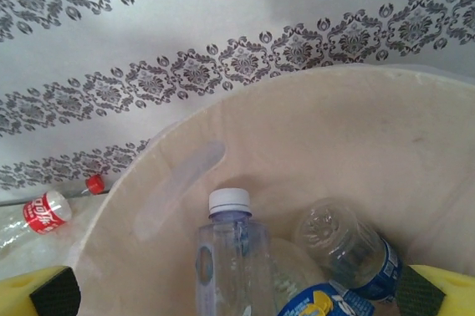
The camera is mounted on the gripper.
> Were the bin located at 320,129 exchanged with an item placed at the very middle of the picture, in which direction, right or left, would the item be carried?
Right.
> Which half of the photo could be discarded by mistake without losing the blue-labelled bottle located at 349,251, right or left?
Left.
